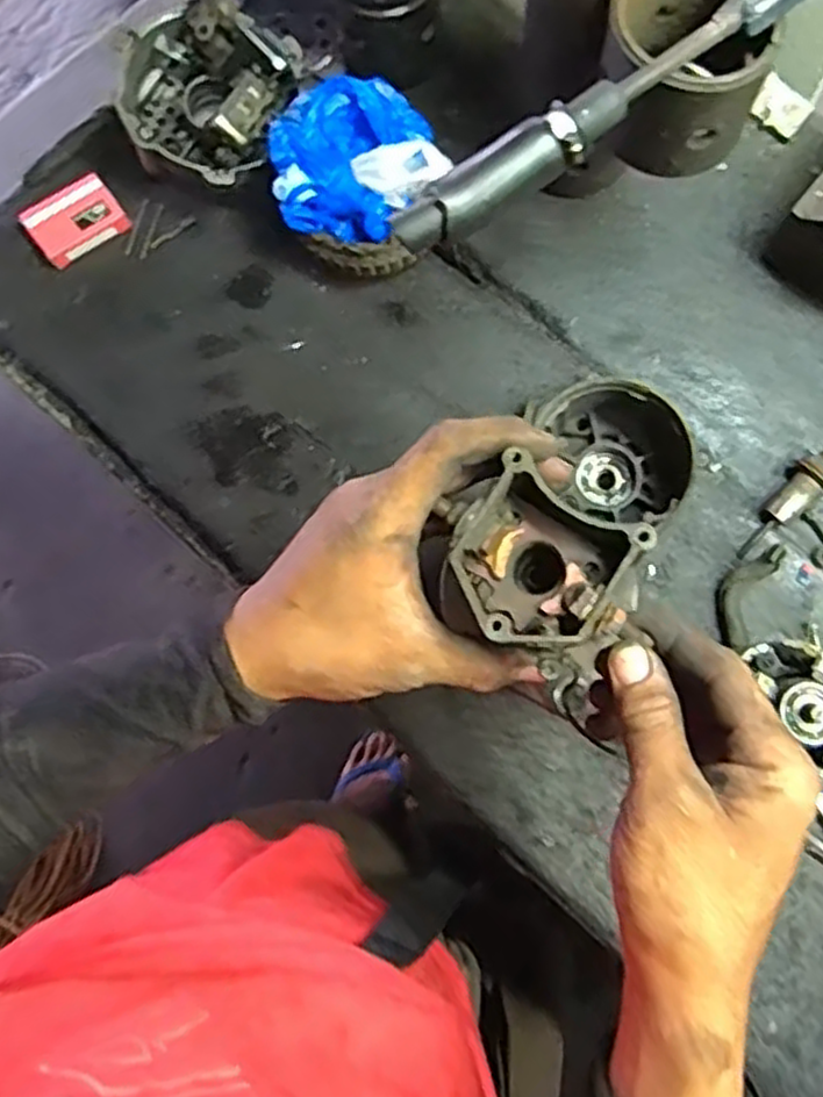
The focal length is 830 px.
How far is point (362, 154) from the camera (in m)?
0.552
